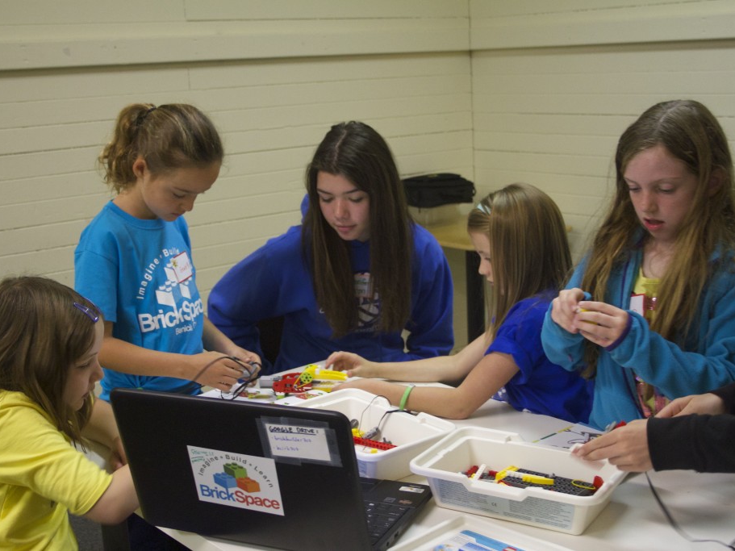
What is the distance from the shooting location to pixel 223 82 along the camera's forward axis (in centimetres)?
396

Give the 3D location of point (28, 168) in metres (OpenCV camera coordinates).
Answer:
(-1.45, -0.46, 3.45)

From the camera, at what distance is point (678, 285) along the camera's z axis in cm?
172

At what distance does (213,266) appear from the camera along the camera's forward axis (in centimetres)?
406

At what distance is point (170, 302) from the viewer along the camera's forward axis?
2.18 metres

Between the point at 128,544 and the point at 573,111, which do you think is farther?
the point at 573,111

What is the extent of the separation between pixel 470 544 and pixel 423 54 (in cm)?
379

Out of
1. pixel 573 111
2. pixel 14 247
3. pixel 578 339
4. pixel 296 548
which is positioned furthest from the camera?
pixel 573 111

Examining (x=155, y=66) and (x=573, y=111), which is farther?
(x=573, y=111)

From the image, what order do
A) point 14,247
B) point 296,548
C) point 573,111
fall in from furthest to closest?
1. point 573,111
2. point 14,247
3. point 296,548

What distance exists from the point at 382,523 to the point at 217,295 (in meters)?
1.36

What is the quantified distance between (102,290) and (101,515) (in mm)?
722

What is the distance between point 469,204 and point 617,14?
139 centimetres

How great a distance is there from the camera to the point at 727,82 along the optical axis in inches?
150

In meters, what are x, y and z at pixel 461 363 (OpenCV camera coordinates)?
(0.26, 0.24, 2.22)

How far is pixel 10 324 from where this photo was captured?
151 cm

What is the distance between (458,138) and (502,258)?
311 cm

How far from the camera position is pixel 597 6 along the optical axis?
4239 mm

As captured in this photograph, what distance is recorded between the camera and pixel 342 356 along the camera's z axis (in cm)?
220

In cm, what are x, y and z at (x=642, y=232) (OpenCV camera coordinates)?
(63, -10, 188)

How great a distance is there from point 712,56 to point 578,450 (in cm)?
299

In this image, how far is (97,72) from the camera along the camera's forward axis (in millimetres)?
3560

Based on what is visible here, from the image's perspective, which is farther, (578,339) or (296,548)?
(578,339)
